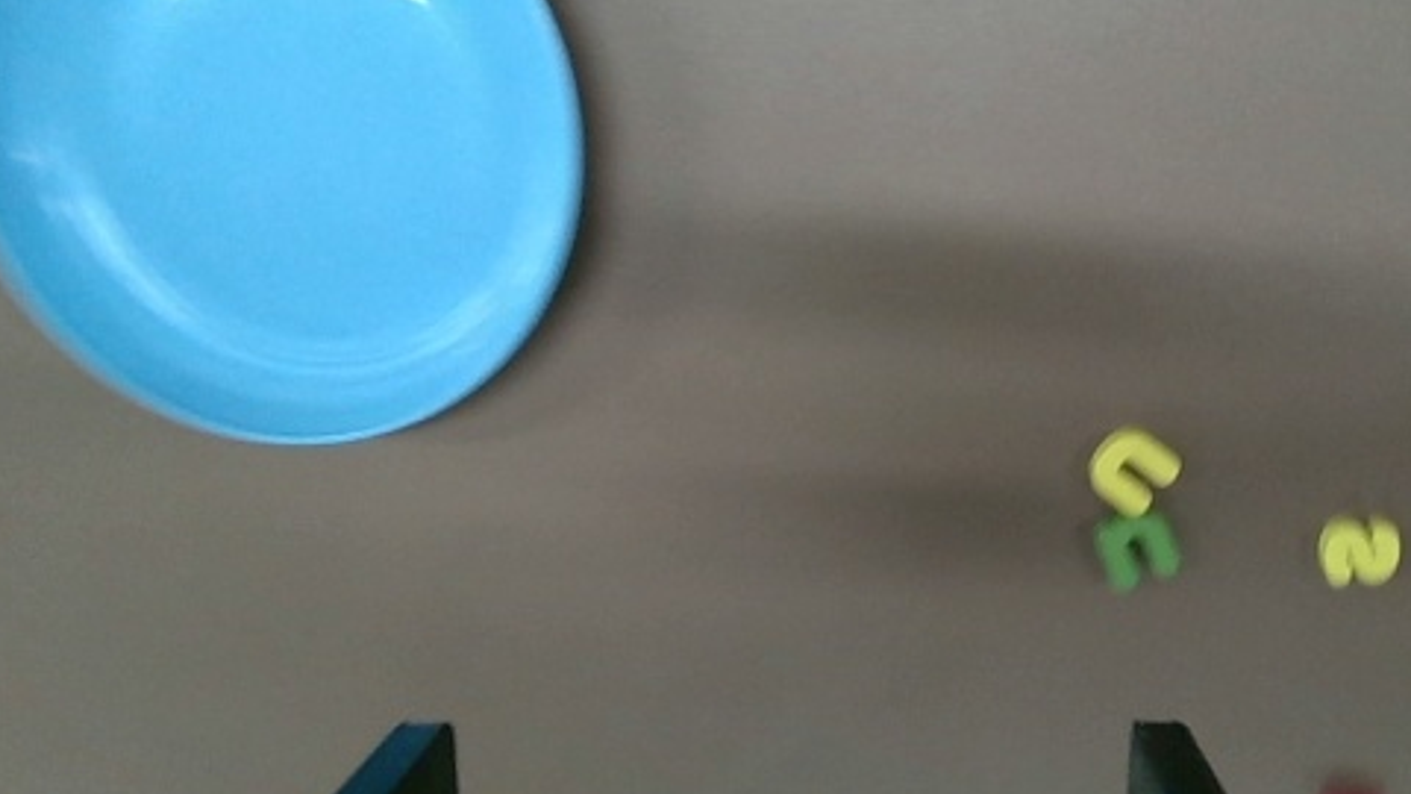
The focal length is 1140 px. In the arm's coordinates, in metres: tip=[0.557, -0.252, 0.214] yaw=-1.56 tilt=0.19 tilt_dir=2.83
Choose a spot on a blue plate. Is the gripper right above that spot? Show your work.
Blue plate: at (254, 95)
Spot straight below the gripper: (873, 332)
Error right in the picture: about -0.194 m
Error up in the picture: about 0.080 m
Picture right, in the arm's axes = (cos(yaw), sin(yaw)) = (cos(-1.56), sin(-1.56)) = (0.011, -1.000)
Picture up, in the arm's axes = (-sin(yaw), cos(yaw)) = (1.000, 0.011)
Move = error right * picture right + error up * picture up = -0.194 * (0.011, -1.000) + 0.080 * (1.000, 0.011) = (0.078, 0.195) m
Goal = tip + move = (0.557, -0.252) + (0.078, 0.195) = (0.635, -0.057) m
Distance to move = sqrt(0.078^2 + 0.195^2) = 0.210 m
Lined up (within 0.02 m)? 0.210 >= 0.02, so no
